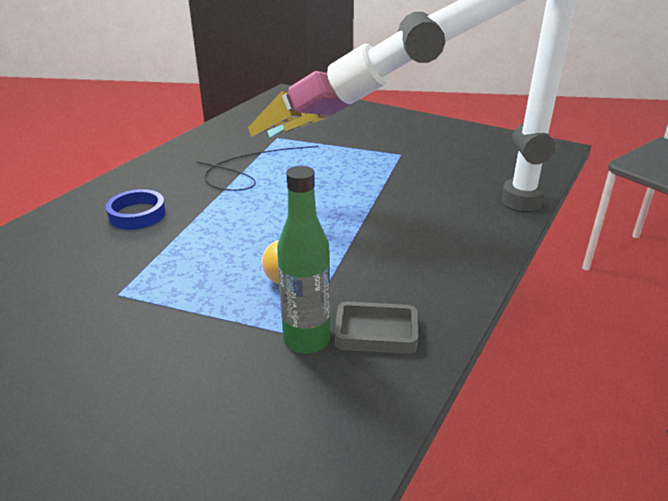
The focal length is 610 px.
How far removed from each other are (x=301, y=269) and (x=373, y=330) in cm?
15.7

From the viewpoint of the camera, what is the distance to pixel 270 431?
0.646 metres

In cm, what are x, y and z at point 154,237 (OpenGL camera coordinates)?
(-28.4, 2.1, -96.3)

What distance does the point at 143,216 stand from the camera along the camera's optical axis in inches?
38.43

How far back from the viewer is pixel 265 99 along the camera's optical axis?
58.05 inches

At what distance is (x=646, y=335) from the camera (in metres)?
2.110

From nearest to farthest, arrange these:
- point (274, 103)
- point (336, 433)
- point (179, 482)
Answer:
point (179, 482) → point (336, 433) → point (274, 103)

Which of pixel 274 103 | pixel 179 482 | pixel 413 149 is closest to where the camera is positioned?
pixel 179 482

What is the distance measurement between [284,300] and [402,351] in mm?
160

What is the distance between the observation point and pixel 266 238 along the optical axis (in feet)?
3.140

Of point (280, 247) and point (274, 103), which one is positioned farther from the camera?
point (274, 103)

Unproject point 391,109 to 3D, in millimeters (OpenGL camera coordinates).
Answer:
(134, 328, -1416)

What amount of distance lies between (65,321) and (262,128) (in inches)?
15.04

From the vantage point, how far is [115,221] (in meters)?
0.981

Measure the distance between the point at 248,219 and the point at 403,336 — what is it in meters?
0.369

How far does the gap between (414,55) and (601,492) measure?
1355mm

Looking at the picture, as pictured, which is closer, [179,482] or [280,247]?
[179,482]

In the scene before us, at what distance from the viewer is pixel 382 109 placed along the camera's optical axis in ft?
4.648

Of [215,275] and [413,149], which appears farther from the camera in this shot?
[413,149]

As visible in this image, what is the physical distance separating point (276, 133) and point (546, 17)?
0.430 m

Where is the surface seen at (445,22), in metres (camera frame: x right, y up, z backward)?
(0.143, 0.293, -0.778)

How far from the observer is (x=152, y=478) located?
599 millimetres

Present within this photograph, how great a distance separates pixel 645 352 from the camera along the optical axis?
2038 mm
